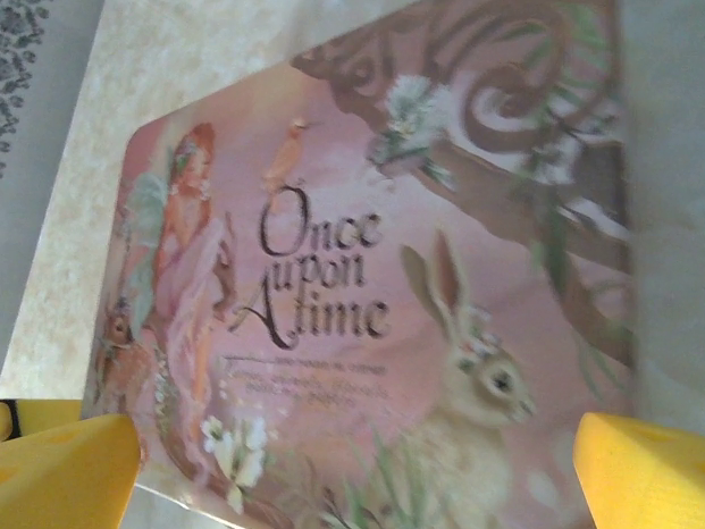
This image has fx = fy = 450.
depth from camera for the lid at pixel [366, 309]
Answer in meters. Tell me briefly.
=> The lid at pixel [366, 309] sits 0.139 m from the camera.
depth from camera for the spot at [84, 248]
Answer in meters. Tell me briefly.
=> The spot at [84, 248] sits 0.460 m from the camera.
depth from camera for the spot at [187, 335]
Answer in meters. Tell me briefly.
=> The spot at [187, 335] sits 0.190 m from the camera.
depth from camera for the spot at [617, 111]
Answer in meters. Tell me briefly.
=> The spot at [617, 111] sits 0.106 m from the camera.
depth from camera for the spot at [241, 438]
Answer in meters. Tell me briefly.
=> The spot at [241, 438] sits 0.161 m from the camera.
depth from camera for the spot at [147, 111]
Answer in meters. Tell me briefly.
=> The spot at [147, 111] sits 0.432 m from the camera.
